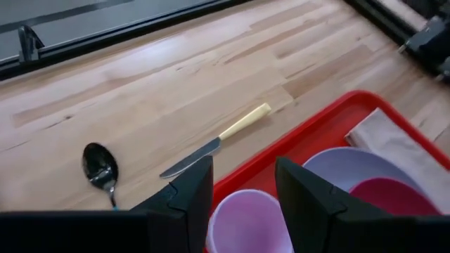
| alignment offset from the gripper axis to the spoon (mm; use signs: + is right and up) | [-182, -101] |
| fingertip distance (the napkin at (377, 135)) (mm) | 407 |
| the spoon forward separation from fingertips along the gripper's pointing direction (mm) | 174 |
